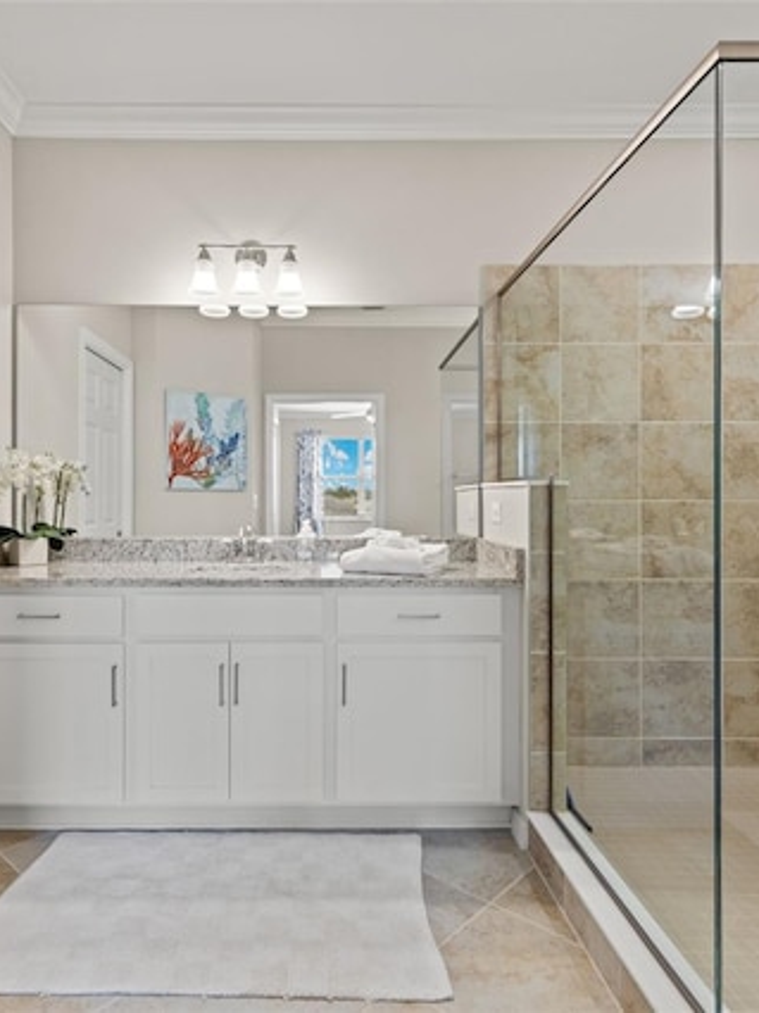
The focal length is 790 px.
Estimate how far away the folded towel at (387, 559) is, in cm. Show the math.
Opposite edges: (340, 557), (448, 559)
Real size ≈ 36.4 cm
Size in pixels = √((448 − 340)² + (559 − 557)²) = 108 px
Distance = focal length × real size / size in pixels = 790 × 36.4 / 108 = 266.3 cm
